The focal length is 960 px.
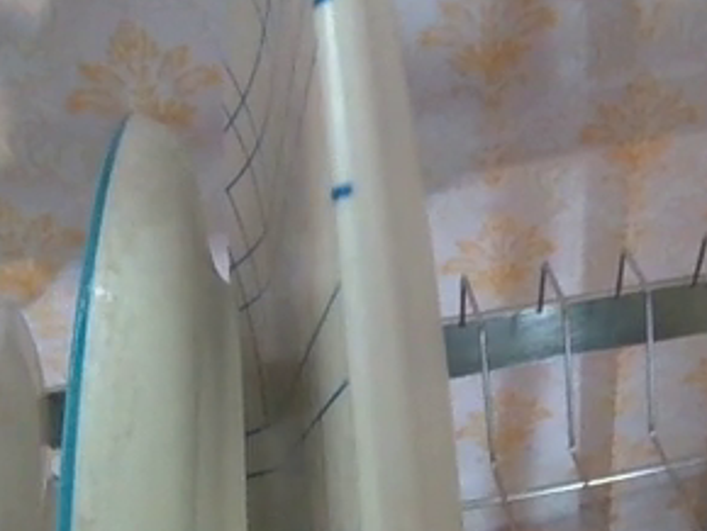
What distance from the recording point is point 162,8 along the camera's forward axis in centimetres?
36.9

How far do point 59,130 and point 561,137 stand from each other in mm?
216

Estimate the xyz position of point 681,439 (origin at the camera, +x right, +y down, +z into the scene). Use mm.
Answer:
(211, 112, 589)

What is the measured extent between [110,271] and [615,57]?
32.9cm

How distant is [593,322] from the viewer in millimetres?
342

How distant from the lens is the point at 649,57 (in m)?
0.416

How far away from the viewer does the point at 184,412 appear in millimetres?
130

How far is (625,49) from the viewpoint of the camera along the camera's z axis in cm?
41.2

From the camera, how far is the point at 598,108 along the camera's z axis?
1.403 feet

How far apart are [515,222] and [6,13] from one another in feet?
0.779

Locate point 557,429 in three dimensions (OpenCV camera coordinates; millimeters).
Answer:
(123, 99, 560)

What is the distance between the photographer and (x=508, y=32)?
39.9 centimetres

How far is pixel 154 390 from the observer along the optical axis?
0.417 feet

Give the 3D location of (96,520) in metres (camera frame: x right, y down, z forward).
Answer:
(-0.031, 0.031, 0.117)

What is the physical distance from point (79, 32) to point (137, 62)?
23mm

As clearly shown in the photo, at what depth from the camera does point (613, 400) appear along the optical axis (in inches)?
21.78
